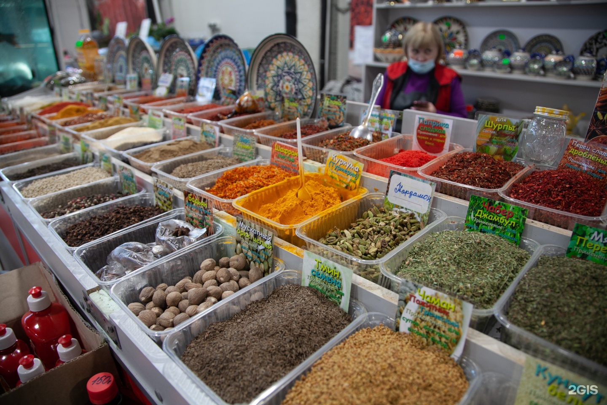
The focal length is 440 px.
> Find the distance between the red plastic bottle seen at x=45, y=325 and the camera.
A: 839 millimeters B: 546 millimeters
A
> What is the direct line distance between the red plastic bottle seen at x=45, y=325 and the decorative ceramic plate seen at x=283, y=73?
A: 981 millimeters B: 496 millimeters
A
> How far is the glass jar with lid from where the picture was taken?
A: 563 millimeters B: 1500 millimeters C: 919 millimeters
C
